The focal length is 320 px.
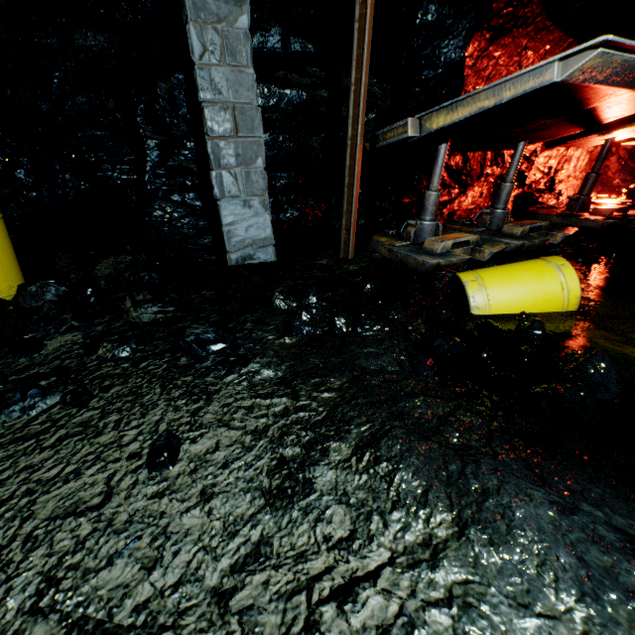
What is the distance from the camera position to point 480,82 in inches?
229

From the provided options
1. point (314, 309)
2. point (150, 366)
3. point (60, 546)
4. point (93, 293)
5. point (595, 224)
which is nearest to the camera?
point (60, 546)

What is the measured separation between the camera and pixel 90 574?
1180 millimetres

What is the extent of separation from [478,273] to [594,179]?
565 cm

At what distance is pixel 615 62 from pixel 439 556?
401 cm

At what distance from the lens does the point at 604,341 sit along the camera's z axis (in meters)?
3.01

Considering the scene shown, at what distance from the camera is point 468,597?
106cm

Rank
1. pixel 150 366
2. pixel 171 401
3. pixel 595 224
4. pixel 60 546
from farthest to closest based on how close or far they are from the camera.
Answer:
1. pixel 595 224
2. pixel 150 366
3. pixel 171 401
4. pixel 60 546

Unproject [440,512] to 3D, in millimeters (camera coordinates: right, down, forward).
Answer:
(516, 822, 1338)

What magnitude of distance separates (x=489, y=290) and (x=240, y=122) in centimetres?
394

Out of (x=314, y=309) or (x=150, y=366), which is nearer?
(x=150, y=366)

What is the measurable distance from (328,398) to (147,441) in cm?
113

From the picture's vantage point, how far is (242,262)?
5.14 m

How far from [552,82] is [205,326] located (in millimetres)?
3693

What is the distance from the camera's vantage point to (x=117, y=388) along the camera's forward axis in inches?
89.0

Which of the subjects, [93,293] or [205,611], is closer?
[205,611]

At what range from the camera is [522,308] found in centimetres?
362

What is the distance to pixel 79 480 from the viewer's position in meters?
1.55

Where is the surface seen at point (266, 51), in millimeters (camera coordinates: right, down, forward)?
(-822, -4284, 5105)

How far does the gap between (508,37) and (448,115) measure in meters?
3.39

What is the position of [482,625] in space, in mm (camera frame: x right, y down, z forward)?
(517, 964, 993)

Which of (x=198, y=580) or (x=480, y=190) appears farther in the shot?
(x=480, y=190)

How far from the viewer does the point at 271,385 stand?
2375mm
